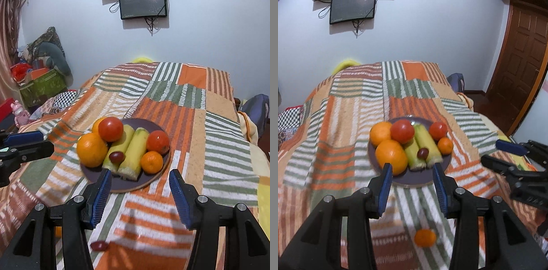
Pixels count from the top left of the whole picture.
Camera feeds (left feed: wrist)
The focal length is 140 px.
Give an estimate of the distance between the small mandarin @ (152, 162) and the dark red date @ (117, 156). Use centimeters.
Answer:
Roughly 5.9 centimeters.
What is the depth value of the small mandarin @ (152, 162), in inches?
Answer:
Roughly 8.7 inches.
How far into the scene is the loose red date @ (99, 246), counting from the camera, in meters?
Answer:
Roughly 0.141 meters.
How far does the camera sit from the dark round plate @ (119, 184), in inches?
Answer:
Roughly 9.1 inches.
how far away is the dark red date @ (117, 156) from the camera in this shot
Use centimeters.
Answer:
Roughly 23.1 centimeters.
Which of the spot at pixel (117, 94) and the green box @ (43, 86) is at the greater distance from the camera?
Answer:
The green box @ (43, 86).
